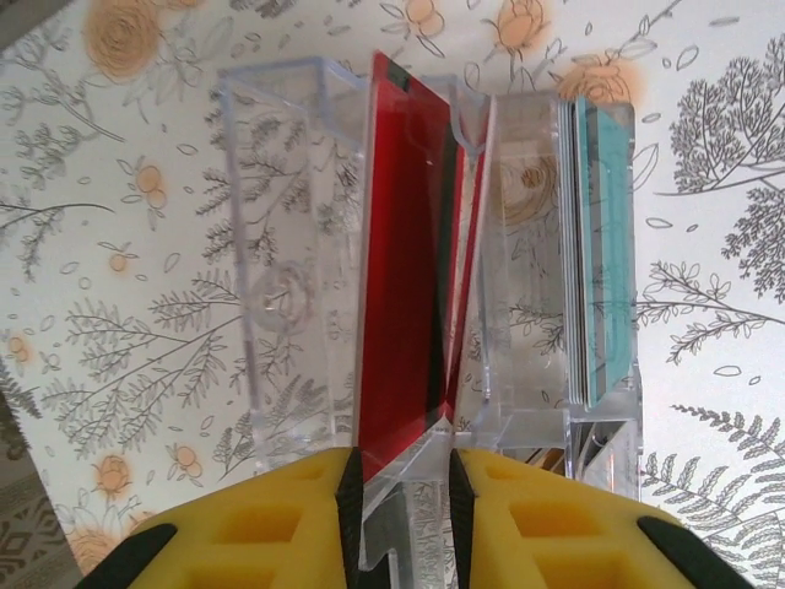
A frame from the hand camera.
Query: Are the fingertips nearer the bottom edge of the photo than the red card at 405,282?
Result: Yes.
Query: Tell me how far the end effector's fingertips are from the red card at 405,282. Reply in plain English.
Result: The gap is 4 cm.
